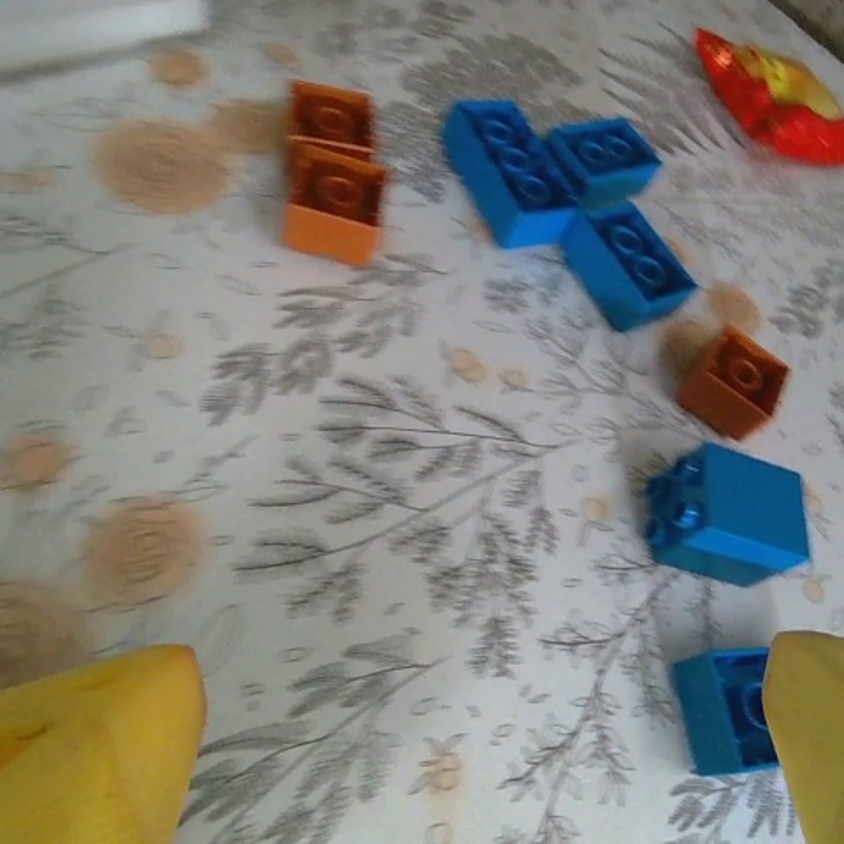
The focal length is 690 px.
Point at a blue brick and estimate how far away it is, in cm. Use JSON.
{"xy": [505, 166], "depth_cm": 27.4}
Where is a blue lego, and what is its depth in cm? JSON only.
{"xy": [728, 519], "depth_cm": 20.8}
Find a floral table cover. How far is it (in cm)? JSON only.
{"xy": [333, 475], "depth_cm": 20.8}
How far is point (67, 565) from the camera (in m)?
0.172
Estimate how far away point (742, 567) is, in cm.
22.3
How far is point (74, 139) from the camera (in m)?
0.236
